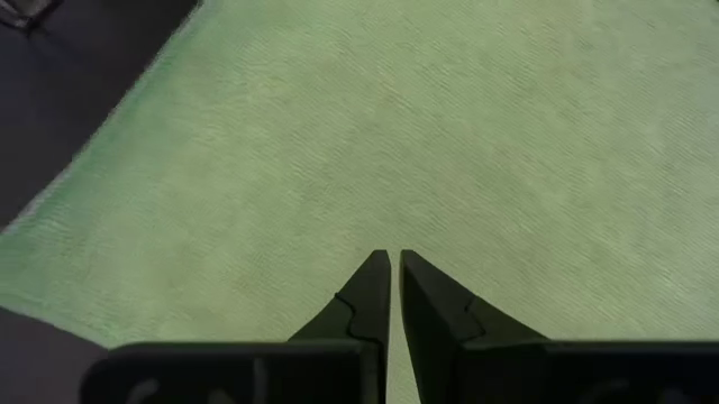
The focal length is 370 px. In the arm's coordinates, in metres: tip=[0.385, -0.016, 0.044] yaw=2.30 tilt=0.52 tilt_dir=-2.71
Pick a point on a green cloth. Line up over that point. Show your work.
Green cloth: at (483, 132)
Where the gripper would land: (368, 265)
Offset right in the picture ≈ 0.055 m
Offset up in the picture ≈ 0.062 m
Picture right, in the arm's axes = (cos(yaw), sin(yaw)) = (cos(2.30), sin(2.30)) = (-0.666, 0.746)
Picture up, in the arm's axes = (-sin(yaw), cos(yaw)) = (-0.746, -0.666)
Move = offset right · picture right + offset up · picture up = 0.055 · (-0.666, 0.746) + 0.062 · (-0.746, -0.666) = (-0.083, 0.000) m
Goal = tip + move = (0.385, -0.016) + (-0.083, 0.000) = (0.302, -0.016) m
Length of the move = √((-0.083)² + 0.000²) = 0.083 m
Lined up before moving (within 0.02 m)? 0.083 ≥ 0.02, so no
